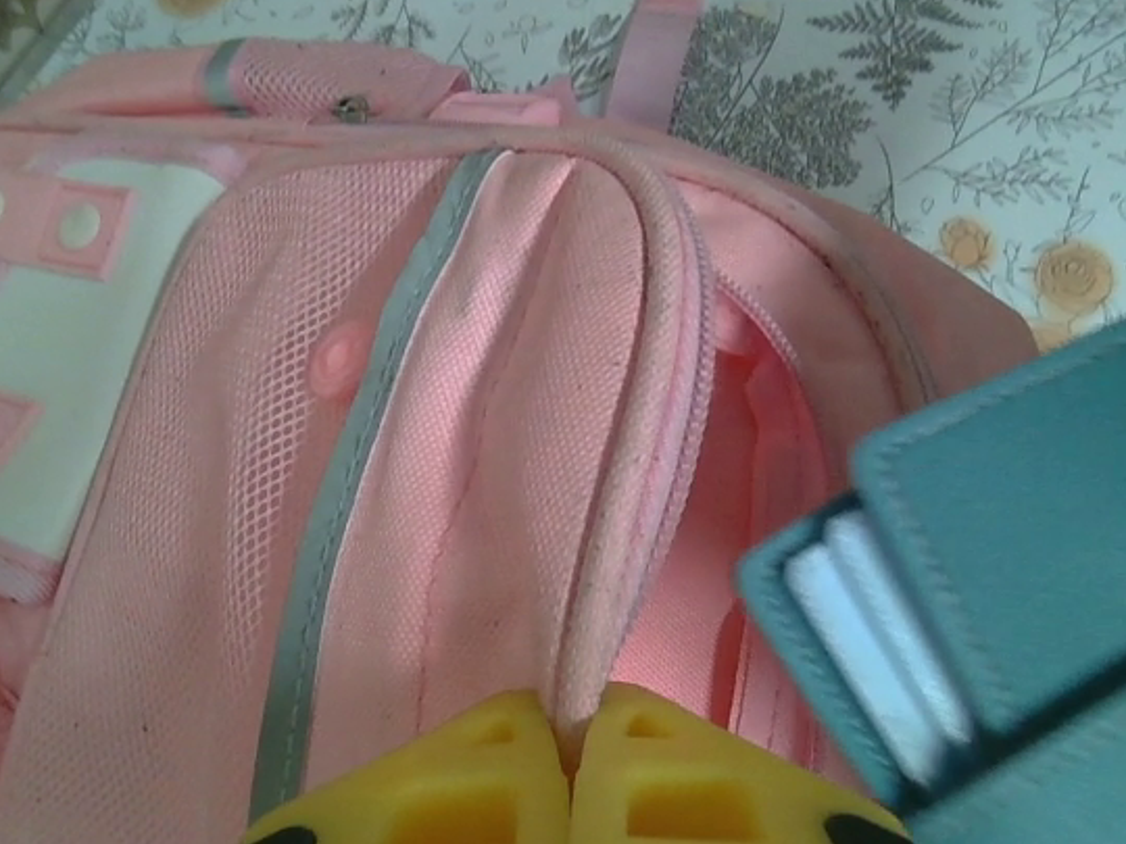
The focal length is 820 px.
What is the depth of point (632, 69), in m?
0.34
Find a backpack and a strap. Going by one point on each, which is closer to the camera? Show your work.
Backpack: at (340, 394), depth ≈ 13.0 cm
Strap: at (664, 15), depth ≈ 34.4 cm
Comparison: 13.0 < 34.4
Closer: backpack
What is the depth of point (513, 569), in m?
0.10
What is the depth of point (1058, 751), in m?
0.10
